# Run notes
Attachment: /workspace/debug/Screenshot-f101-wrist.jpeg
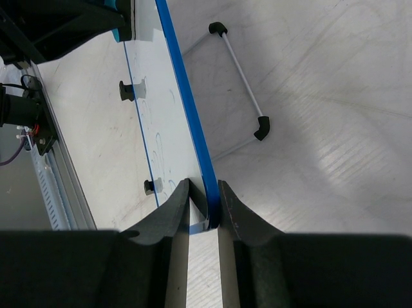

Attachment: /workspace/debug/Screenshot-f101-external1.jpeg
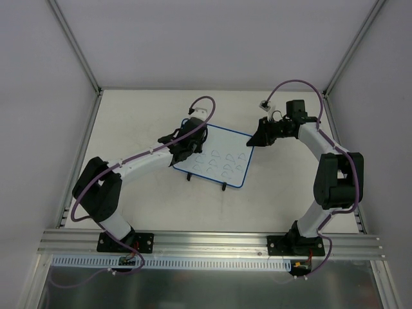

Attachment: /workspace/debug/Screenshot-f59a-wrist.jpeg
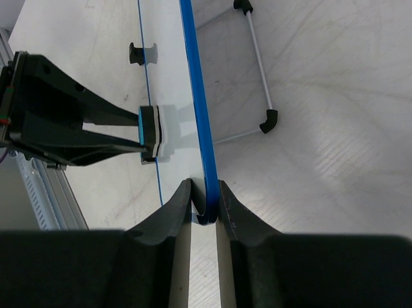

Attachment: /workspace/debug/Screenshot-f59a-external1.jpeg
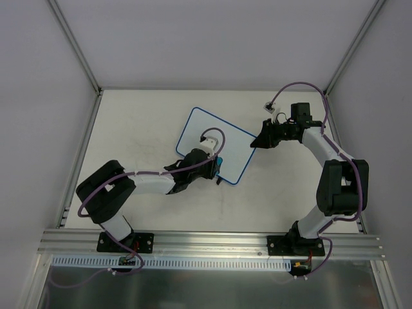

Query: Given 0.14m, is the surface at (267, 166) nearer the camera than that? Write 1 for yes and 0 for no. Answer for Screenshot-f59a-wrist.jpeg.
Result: 0
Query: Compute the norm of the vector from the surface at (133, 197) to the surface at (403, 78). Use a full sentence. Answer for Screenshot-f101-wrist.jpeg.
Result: The surface at (403, 78) lies at a distance from the surface at (133, 197) of about 0.340m.
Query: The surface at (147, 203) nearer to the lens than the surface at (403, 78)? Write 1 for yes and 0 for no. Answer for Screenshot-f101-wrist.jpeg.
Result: 0
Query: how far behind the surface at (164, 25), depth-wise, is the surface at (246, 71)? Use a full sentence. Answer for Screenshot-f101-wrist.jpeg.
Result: How much farther the surface at (246, 71) is than the surface at (164, 25) from the camera: 0.137m.
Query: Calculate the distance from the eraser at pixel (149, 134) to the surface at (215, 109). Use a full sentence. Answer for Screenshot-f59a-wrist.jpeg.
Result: A straight line from the eraser at pixel (149, 134) to the surface at (215, 109) would be 0.091m long.
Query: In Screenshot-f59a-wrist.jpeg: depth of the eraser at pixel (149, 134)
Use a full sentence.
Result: The depth of the eraser at pixel (149, 134) is 0.247m.
